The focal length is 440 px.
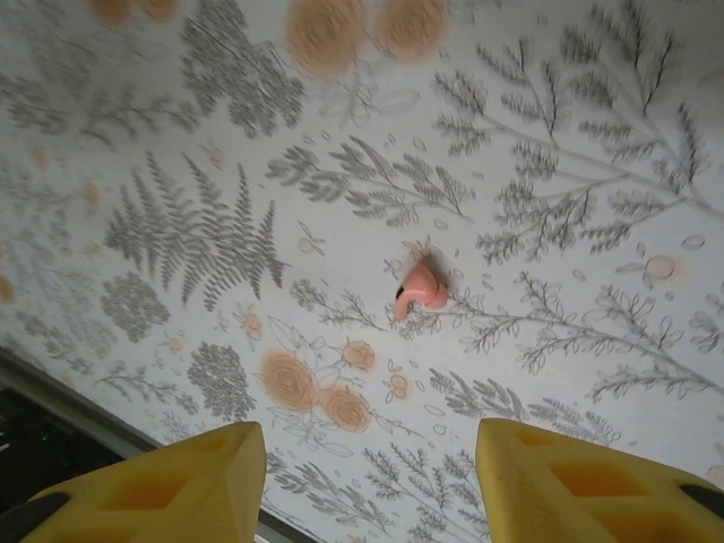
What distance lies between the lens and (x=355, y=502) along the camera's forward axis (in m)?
0.27

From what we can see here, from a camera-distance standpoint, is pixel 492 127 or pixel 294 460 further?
pixel 294 460

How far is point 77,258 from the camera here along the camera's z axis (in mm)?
338

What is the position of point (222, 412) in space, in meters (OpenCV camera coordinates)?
(-0.100, 0.099, 0.309)

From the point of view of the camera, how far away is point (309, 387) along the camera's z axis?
10.42 inches

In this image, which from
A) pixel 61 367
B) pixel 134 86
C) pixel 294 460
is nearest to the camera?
pixel 134 86

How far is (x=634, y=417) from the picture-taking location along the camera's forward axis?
0.18 meters

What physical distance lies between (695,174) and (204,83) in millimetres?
230

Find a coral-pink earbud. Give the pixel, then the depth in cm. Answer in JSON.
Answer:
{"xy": [421, 289], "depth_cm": 19.9}

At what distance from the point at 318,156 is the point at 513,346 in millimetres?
130

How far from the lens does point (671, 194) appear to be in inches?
6.21

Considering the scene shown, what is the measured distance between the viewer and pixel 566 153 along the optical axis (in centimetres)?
16.9

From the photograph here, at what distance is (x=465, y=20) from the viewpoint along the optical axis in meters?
0.17

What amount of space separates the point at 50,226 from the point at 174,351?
5.80 inches

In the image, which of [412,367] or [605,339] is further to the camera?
[412,367]

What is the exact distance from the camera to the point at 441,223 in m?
0.20

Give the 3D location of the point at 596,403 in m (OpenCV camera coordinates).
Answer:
(0.101, 0.057, 0.191)

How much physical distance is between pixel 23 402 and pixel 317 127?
17.64 inches
